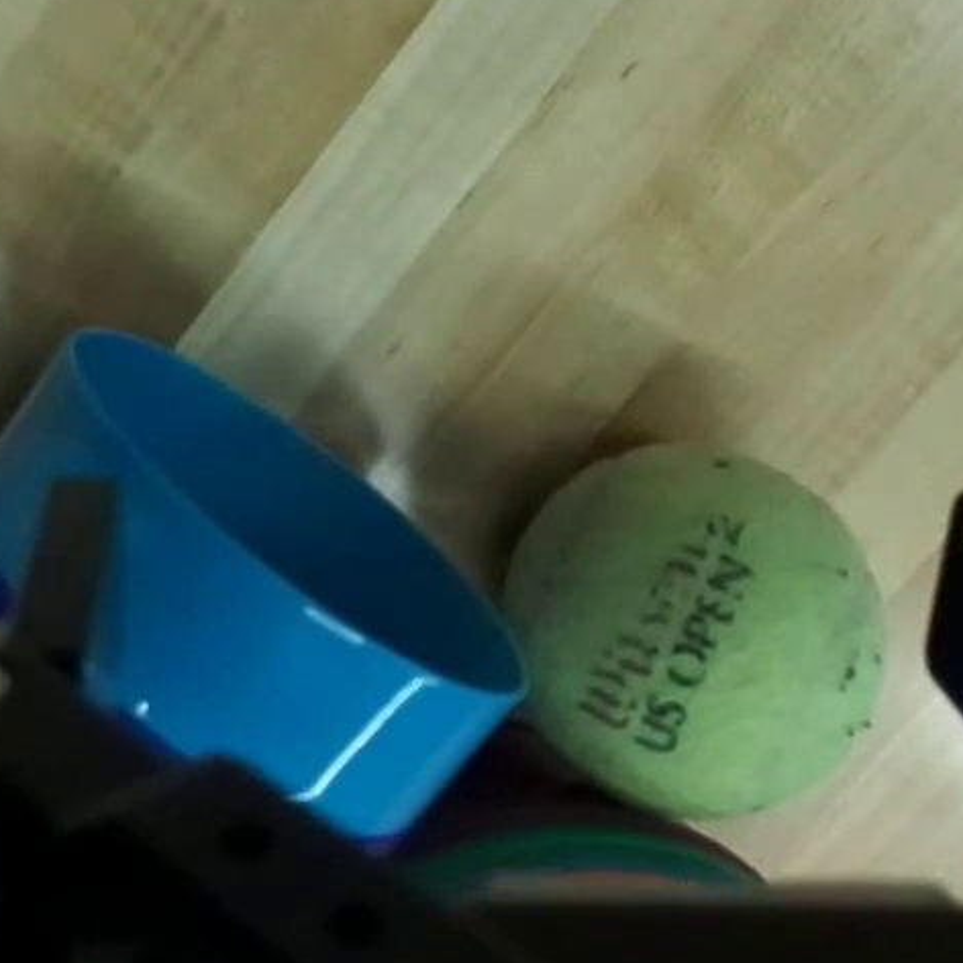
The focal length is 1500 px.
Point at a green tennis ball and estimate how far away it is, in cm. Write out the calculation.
Pixel: (694, 596)
Opposite edges: (657, 447), (740, 813)
Apparent size = √((740 − 657)² + (813 − 447)²) = 375 px
Real size ≈ 6.4 cm
Depth = focal length × real size ÷ apparent size = 1500 × 6.4 ÷ 375 = 25.6 cm
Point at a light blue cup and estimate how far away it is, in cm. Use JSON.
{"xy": [305, 651], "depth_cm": 19.2}
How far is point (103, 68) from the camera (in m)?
0.25
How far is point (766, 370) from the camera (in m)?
0.29
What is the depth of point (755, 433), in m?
0.30
